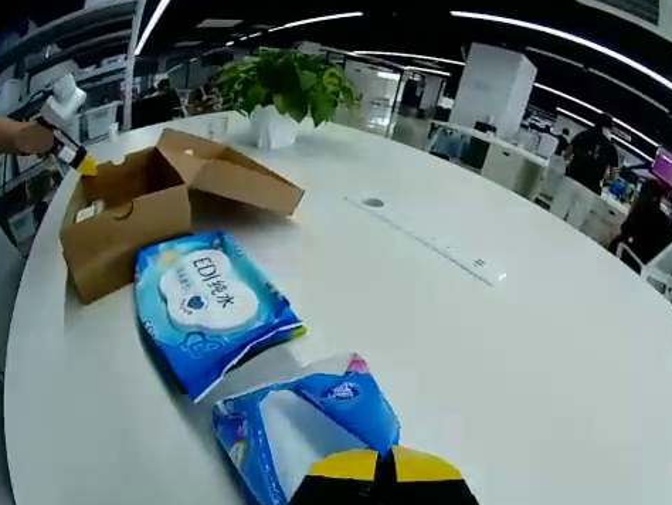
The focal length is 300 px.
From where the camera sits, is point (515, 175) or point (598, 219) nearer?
point (598, 219)

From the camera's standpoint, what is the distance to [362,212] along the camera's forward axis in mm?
479

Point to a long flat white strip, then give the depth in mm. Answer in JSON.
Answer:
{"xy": [427, 239], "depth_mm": 427}

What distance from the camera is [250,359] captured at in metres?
0.212

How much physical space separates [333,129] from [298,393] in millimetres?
1220

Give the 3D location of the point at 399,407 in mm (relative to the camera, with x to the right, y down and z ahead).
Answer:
(44, 112, 192)

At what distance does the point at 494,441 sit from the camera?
165 millimetres

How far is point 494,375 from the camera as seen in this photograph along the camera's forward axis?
222mm

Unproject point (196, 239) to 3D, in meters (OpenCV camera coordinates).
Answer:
(-0.146, -0.019, 0.291)

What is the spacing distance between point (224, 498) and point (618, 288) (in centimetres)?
73.1

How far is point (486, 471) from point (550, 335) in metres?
0.205

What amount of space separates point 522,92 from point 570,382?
6040mm

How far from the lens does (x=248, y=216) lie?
42.6 cm

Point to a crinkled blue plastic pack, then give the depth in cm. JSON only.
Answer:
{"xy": [305, 429], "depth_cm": 10.8}

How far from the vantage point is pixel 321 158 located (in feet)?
2.471

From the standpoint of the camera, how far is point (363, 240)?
0.398m

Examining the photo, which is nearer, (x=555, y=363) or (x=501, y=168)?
(x=555, y=363)

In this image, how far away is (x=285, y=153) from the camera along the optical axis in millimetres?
761

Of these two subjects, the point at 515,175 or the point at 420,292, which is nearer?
the point at 420,292
